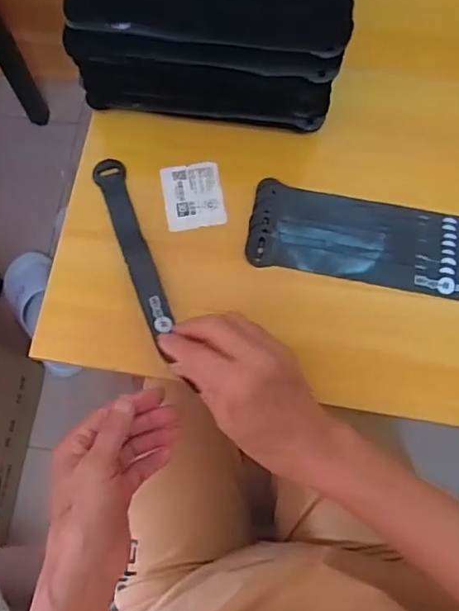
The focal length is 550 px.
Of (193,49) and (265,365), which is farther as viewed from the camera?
(193,49)

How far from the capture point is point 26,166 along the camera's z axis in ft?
3.38

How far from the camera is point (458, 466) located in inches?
34.14

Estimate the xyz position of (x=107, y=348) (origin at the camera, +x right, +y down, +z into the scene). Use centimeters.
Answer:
(-9.6, 3.3, 42.5)

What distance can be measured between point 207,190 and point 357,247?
0.13 metres

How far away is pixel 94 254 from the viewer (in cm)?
43.9

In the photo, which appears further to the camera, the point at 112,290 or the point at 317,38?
the point at 112,290

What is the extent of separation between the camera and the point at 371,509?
345 millimetres

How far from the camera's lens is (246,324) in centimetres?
37.0

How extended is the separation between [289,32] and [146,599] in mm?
449

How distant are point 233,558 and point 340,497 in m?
0.14

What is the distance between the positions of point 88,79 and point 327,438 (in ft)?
1.06

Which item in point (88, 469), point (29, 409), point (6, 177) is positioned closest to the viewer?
point (88, 469)

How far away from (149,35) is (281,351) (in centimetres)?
24.2

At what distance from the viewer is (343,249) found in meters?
0.44

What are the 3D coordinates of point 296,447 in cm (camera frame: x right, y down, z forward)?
(4.2, 9.1, 35.5)

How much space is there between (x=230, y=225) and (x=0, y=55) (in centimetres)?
63.5

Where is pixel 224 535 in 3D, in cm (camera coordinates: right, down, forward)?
(-0.5, 20.1, 48.9)

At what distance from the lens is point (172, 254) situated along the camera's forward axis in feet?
1.44

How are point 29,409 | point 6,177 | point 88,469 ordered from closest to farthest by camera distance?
point 88,469 → point 29,409 → point 6,177

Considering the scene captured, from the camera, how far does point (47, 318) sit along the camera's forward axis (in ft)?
1.39

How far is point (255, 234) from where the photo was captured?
1.434 ft
